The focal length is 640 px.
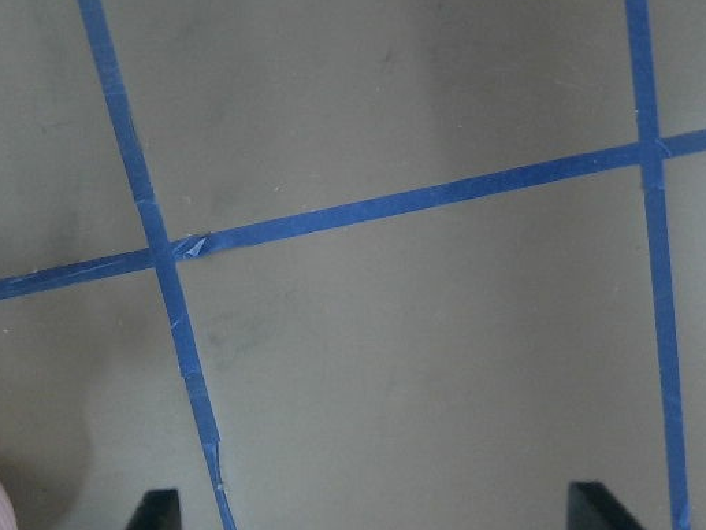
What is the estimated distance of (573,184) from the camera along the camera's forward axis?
12.03 inches

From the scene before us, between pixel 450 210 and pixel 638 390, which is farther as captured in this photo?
pixel 638 390

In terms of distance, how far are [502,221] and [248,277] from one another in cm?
12.5

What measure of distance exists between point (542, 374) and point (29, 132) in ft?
0.89

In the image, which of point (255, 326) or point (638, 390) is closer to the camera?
point (255, 326)

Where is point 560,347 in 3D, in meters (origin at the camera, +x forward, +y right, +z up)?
(0.323, 0.103, -0.041)

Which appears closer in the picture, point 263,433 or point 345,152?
point 345,152

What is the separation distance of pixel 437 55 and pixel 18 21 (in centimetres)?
18.5

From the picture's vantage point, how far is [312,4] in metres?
0.28

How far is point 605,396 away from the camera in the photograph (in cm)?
33.0

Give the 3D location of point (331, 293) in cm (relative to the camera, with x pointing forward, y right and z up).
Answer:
(30.9, -1.0, -1.4)

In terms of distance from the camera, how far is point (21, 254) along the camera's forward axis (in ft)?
0.97

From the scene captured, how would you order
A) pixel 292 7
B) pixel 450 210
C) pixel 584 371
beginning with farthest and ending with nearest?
pixel 584 371
pixel 450 210
pixel 292 7

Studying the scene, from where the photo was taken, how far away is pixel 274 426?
0.32 metres

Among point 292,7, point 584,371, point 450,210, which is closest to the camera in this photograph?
point 292,7

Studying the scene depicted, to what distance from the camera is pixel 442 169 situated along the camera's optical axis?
0.983 ft

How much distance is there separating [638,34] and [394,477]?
0.795 ft

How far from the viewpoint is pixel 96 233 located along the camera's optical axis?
0.29 m

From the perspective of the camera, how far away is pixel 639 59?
0.967 feet

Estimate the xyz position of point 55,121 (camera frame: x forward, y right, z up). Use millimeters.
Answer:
(283, -135, 65)

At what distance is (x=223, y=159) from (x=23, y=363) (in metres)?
0.14

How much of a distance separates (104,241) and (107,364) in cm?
6.2

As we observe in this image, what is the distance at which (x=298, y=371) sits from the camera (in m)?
0.32
